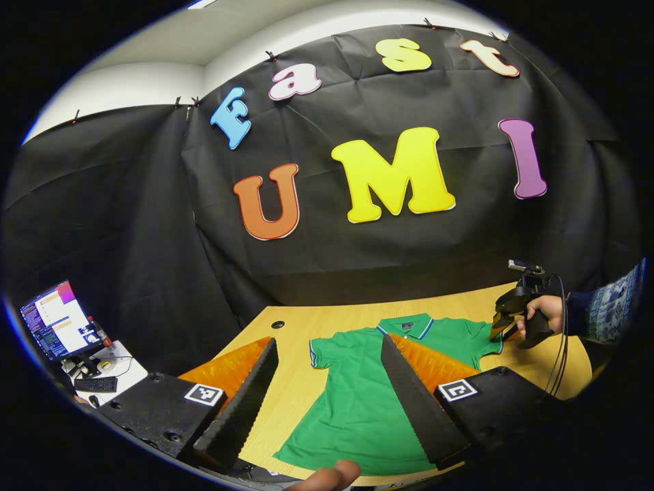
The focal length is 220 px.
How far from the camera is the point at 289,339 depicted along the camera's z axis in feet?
2.037

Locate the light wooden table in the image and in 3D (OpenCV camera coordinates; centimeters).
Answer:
(306, 320), at (-7.3, 29.8, 71.9)

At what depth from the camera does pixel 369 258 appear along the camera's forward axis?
2.230 feet

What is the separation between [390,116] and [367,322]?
72.6 cm

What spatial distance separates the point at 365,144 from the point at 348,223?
0.287m

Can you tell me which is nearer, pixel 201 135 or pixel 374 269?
pixel 374 269

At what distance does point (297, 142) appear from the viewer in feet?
2.241

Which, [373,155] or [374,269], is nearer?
[373,155]

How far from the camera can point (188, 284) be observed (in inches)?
31.46

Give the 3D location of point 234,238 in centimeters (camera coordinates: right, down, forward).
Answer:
(-37.8, -3.5, 83.9)

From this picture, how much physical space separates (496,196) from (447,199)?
164 millimetres

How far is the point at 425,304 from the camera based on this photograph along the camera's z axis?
0.635 m

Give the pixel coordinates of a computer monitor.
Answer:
[55, 320]

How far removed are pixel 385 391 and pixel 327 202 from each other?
620mm

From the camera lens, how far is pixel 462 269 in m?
0.598

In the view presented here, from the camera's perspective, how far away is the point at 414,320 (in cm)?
57.4

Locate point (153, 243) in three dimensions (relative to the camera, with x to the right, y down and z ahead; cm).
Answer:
(-71.1, -1.7, 68.8)

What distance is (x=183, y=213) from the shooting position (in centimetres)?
81.1

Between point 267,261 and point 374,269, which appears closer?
point 374,269
